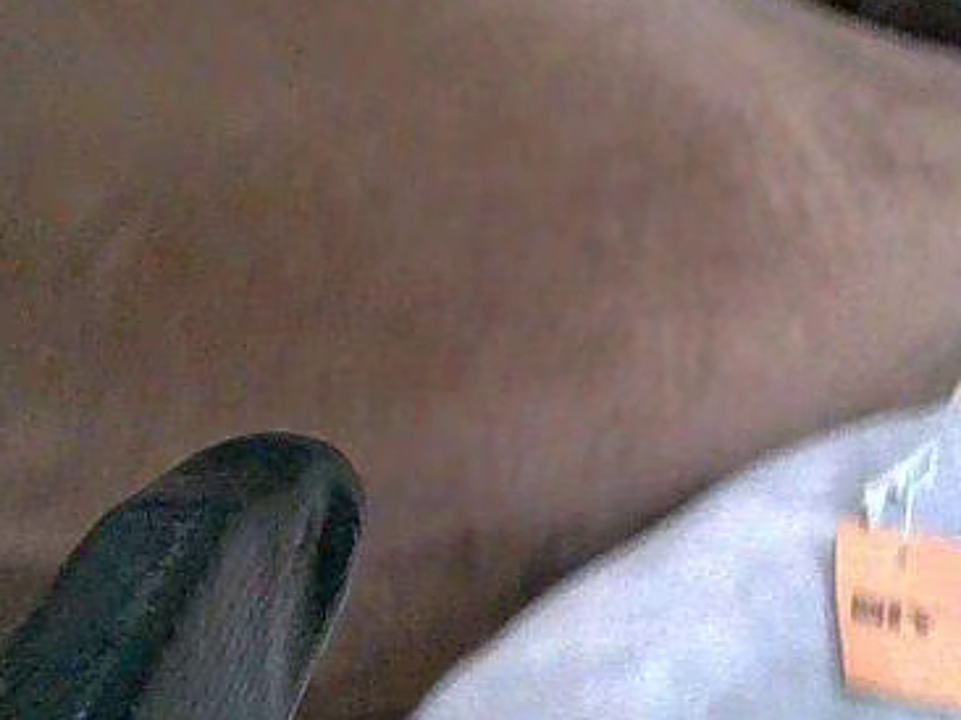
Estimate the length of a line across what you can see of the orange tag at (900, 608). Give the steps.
Actual span ≈ 4.9 cm
Endpoints: (900, 534), (900, 700)
Apparent span = 700 - 534 = 166 px
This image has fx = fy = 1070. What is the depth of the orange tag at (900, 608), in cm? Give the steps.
Distance = focal length × actual span / apparent span = 1070 × 4.9 / 166 = 31.6 cm
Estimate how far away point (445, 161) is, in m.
0.400
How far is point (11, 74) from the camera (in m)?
0.391
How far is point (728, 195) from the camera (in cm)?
42.5
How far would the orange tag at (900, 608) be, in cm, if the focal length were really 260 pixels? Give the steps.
Distance = focal length × actual span / apparent span = 260 × 4.9 / 166 = 7.7 cm
